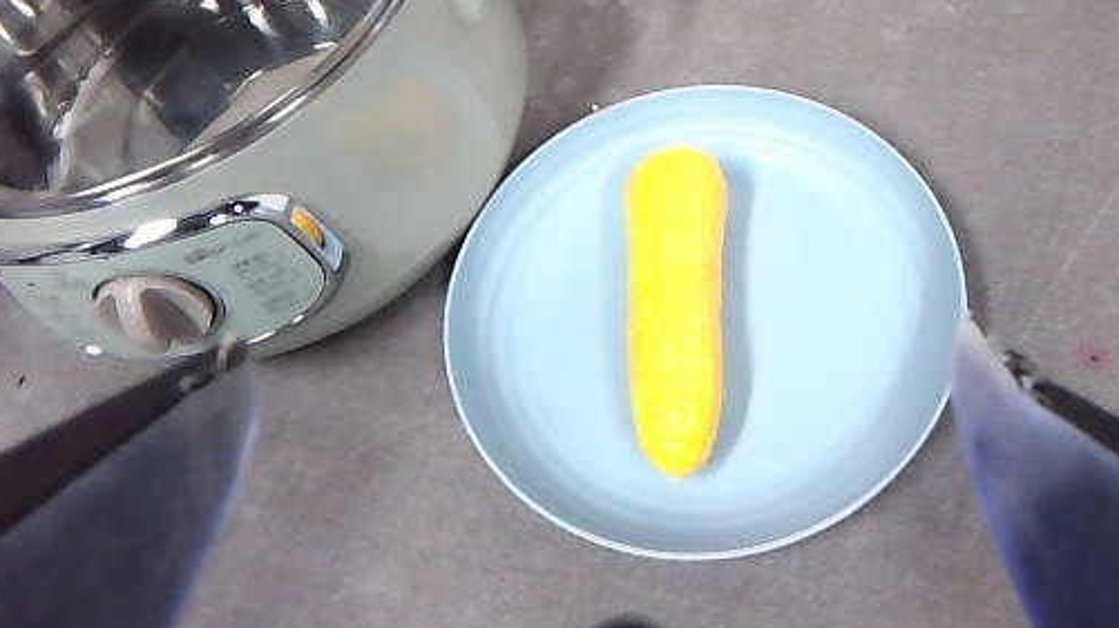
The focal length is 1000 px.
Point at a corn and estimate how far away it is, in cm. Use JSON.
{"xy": [682, 305], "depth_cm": 37.0}
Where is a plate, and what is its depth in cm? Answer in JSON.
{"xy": [863, 309], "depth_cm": 39.2}
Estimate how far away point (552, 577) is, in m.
0.360
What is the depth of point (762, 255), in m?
0.415
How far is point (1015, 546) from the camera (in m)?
0.114
